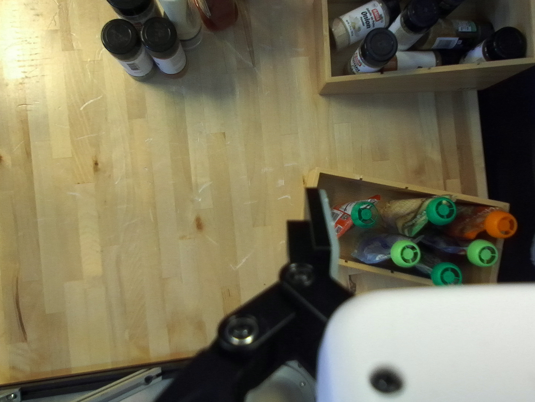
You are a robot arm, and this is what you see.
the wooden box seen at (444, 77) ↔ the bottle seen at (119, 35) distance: 43.9 centimeters
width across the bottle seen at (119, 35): 3.7 centimeters
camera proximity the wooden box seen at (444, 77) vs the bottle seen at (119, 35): The bottle
